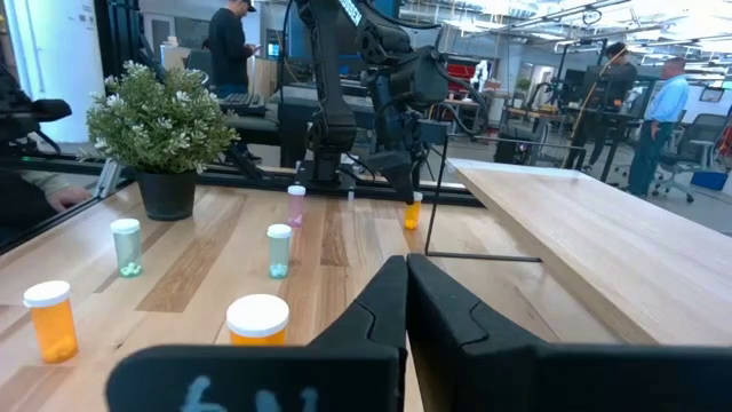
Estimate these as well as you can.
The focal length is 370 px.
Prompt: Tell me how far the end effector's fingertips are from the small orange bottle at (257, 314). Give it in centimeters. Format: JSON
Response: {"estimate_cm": 19.8}

